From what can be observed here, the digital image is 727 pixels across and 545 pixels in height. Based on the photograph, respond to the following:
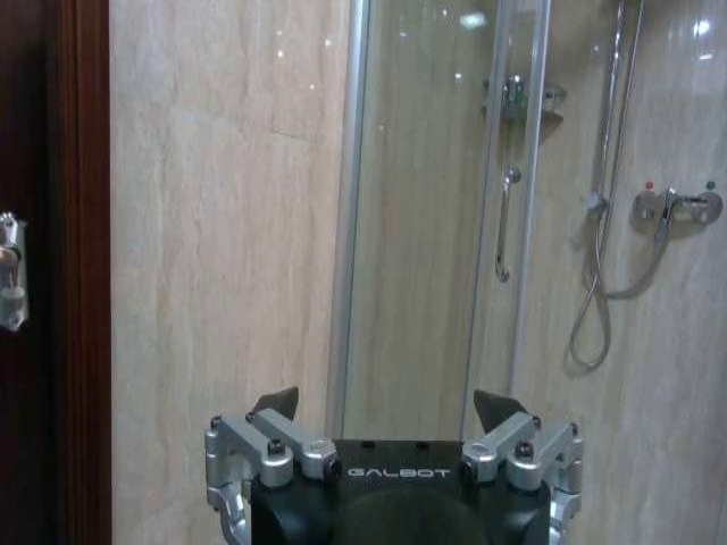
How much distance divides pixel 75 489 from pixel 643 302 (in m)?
1.46

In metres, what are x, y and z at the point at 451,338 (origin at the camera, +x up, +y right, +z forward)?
(-0.099, 0.163, 0.740)

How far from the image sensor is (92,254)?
1.926ft

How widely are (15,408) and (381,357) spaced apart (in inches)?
26.50

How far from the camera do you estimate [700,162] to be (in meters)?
1.07

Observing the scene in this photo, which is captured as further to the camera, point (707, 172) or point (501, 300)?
point (707, 172)

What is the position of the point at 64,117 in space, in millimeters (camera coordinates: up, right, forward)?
(176, -466, 561)

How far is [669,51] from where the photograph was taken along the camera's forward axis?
113.0cm

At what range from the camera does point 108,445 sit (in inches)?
24.66

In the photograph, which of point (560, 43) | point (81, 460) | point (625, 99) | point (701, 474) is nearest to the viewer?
point (81, 460)

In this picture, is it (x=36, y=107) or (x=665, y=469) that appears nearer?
(x=36, y=107)

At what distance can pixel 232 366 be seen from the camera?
0.78 m

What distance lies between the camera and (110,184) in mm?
596

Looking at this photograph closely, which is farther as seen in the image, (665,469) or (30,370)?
(665,469)

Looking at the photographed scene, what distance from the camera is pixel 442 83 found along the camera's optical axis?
2.518 ft

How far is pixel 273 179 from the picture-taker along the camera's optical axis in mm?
805

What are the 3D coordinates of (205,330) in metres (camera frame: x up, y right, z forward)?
(-0.087, -0.329, 0.736)

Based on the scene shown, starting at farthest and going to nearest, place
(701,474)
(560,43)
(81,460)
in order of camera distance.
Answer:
(560,43) → (701,474) → (81,460)

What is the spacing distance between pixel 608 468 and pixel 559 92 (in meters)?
0.97

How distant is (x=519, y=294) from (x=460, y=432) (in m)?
0.23

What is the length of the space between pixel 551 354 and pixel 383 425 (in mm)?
764

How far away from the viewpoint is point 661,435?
1.10 meters

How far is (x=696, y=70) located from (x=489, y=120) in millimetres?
860
